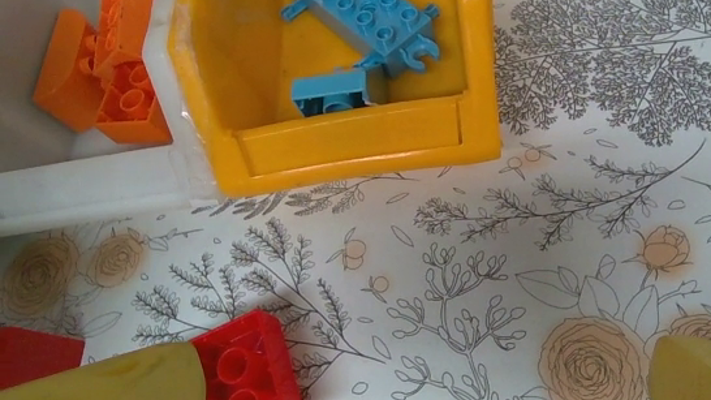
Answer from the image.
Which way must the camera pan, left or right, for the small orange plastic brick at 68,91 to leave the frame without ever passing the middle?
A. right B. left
A.
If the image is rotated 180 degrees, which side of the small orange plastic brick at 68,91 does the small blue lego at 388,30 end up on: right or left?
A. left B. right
A.
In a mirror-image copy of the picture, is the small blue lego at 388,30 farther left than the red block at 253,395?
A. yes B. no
A.
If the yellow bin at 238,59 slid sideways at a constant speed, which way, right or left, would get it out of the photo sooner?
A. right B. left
B.
